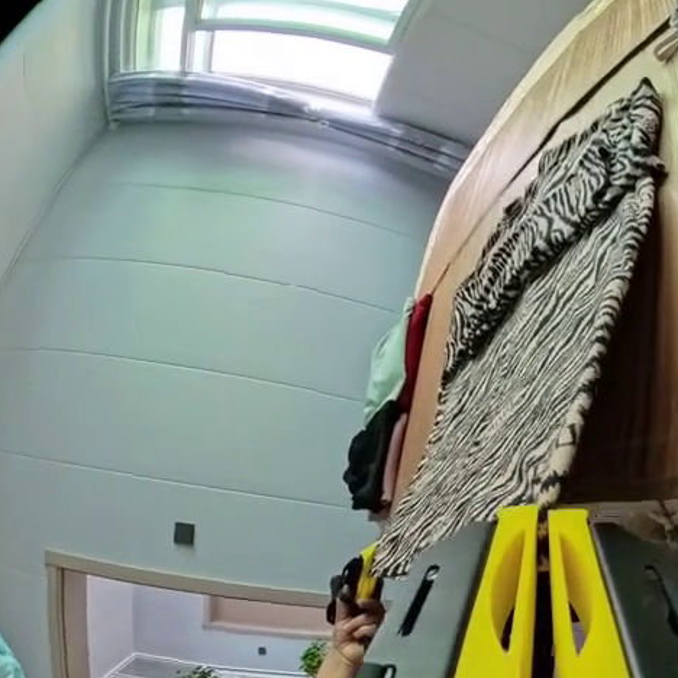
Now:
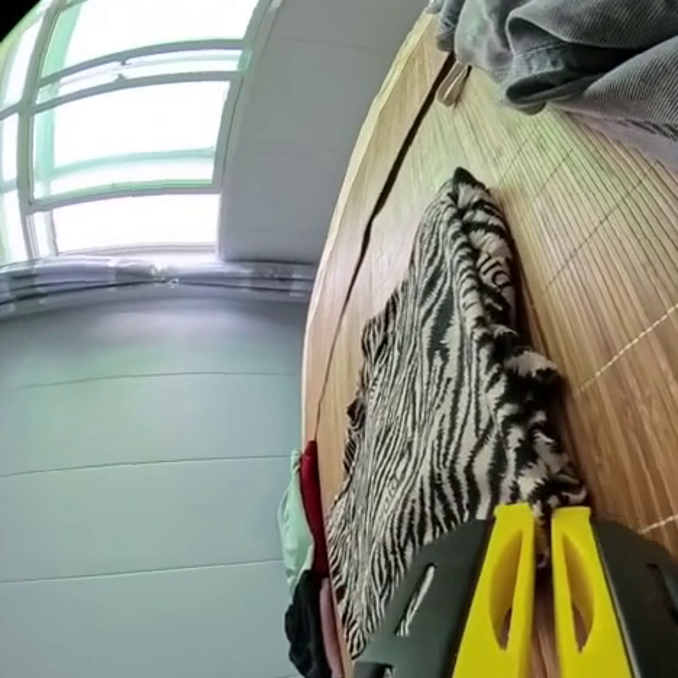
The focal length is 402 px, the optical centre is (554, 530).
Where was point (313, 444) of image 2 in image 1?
[429, 297]
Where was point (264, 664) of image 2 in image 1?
[312, 487]
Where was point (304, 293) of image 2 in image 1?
[449, 169]
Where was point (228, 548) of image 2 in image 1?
[310, 374]
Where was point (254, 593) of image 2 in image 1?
[322, 421]
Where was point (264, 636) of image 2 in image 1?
[318, 462]
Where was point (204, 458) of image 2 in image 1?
[312, 289]
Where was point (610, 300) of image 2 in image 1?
out of view
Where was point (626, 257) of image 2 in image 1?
out of view
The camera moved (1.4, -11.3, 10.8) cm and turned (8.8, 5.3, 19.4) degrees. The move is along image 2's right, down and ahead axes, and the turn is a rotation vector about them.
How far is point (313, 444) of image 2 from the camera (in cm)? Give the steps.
Same point in image 1: (429, 297)
Lens distortion: too large to triangulate
Estimated depth ≈ 90.5 cm
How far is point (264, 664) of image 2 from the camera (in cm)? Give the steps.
Same point in image 1: (312, 487)
Lens distortion: too large to triangulate
Estimated depth ≈ 132.2 cm
